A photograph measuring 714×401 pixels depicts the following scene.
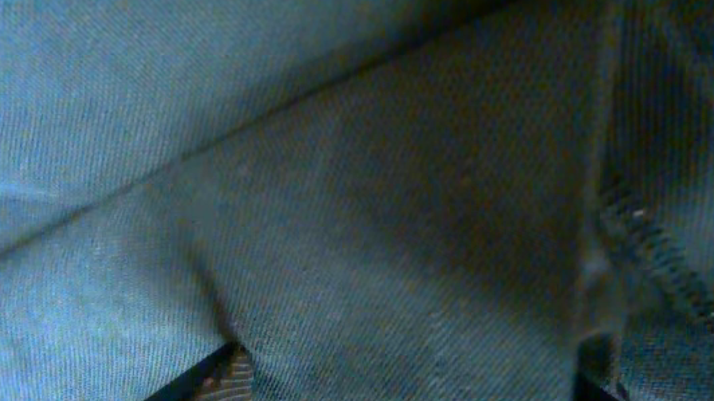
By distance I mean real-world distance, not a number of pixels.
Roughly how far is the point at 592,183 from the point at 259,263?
0.06 metres

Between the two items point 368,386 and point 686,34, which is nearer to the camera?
point 686,34

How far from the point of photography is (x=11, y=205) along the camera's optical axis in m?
0.10

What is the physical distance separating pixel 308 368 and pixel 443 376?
28 mm

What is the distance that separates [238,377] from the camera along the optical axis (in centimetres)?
9.0

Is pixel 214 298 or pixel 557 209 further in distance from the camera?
pixel 214 298

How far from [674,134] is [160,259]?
98mm

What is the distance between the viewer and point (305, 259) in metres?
0.08

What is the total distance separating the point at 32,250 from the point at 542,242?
4.33 inches

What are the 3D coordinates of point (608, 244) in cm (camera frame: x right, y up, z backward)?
(4.5, -0.8, -7.5)

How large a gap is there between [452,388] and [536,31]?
0.06m

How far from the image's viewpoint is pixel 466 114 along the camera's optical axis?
2.72 inches

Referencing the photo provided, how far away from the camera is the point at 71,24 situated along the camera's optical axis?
80mm

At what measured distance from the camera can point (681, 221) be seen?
0.228ft

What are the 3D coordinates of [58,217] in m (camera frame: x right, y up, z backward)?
(-0.067, -0.004, -0.101)

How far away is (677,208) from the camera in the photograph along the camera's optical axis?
6.9cm

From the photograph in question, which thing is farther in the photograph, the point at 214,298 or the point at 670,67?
the point at 214,298

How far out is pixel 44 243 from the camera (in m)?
0.10

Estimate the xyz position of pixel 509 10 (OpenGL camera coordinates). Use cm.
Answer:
(2.3, 2.9, -6.4)

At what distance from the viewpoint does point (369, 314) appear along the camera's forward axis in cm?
8.3
